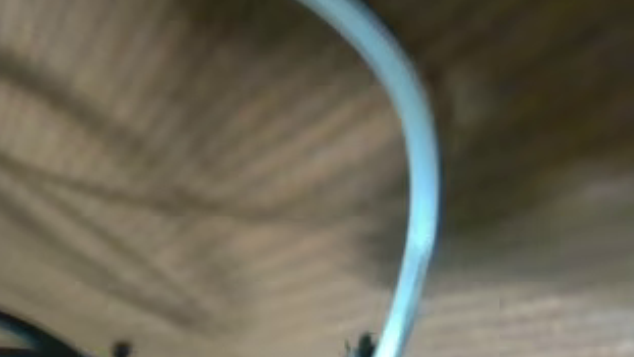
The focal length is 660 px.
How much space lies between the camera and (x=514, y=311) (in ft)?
0.312

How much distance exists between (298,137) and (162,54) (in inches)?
0.91

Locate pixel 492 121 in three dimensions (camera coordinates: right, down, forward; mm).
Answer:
(19, -6, 75)

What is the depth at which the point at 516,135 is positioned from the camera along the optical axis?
0.244 feet

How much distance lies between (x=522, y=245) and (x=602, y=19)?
1.30 inches

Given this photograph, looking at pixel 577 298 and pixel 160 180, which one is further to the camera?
pixel 160 180

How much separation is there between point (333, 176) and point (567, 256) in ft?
0.102

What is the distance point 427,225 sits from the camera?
86mm

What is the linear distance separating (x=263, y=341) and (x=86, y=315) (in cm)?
7.9

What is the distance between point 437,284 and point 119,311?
108 mm

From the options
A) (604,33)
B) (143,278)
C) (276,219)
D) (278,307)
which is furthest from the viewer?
(143,278)

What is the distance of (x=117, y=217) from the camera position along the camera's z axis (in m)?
0.137

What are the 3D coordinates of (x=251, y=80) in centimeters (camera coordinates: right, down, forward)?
(-0.9, -1.3, 8.8)

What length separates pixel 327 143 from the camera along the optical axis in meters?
0.090

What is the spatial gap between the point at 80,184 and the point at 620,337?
4.01 inches

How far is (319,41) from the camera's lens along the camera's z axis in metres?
0.078

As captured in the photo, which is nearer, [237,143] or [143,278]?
[237,143]

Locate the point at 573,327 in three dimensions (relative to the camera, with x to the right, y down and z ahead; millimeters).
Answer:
(33, 20, 92)

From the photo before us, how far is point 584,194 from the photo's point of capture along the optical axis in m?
0.076

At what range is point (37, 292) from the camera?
0.205 metres

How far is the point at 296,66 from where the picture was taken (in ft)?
0.270

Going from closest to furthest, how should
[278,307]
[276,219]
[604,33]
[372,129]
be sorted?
[604,33] < [372,129] < [276,219] < [278,307]

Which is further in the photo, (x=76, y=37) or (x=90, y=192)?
(x=90, y=192)
